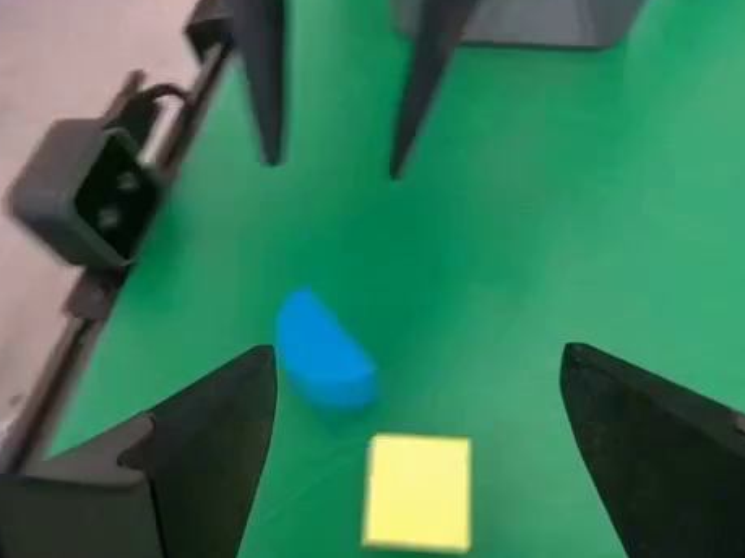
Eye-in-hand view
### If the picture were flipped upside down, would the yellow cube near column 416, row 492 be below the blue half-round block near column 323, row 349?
no

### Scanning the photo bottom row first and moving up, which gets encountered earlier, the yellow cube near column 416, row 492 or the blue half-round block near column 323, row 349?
the yellow cube

